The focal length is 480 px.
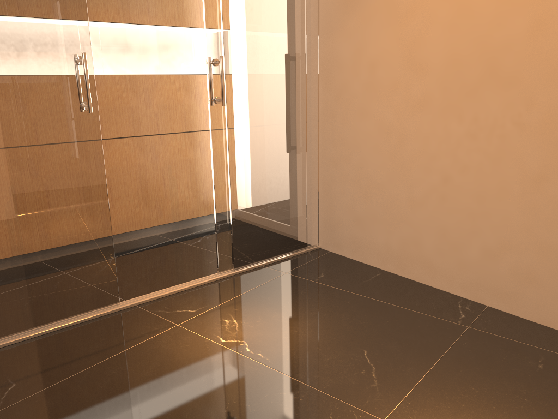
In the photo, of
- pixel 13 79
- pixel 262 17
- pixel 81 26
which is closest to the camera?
pixel 13 79

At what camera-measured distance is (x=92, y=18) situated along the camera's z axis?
149 inches

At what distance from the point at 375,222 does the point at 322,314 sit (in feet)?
3.14

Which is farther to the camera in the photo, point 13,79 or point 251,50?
point 251,50

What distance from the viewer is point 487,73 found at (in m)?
2.73

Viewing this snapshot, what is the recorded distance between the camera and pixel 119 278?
3528 millimetres

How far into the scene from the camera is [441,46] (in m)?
2.92

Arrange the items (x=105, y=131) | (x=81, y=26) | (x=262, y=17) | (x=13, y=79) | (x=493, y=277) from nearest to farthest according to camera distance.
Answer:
(x=13, y=79) < (x=81, y=26) < (x=493, y=277) < (x=262, y=17) < (x=105, y=131)

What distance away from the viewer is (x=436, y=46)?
2.95m

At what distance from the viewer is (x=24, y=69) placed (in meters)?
2.48

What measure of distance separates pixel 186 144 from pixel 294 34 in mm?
1544

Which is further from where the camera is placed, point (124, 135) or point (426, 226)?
point (124, 135)

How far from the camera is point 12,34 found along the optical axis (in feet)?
7.94

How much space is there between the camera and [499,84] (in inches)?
106

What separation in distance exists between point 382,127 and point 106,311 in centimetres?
218

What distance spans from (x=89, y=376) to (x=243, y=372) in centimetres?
74

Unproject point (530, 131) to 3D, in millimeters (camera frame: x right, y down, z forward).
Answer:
(1358, -422, 2609)

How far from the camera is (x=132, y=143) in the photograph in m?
4.17

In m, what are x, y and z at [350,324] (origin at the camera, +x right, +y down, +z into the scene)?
(0.41, 0.66, 2.79)

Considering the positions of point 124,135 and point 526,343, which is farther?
point 124,135

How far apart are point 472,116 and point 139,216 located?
2881 millimetres

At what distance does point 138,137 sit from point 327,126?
165 cm

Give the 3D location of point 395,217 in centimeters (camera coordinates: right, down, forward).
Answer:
(83, 6, 342)
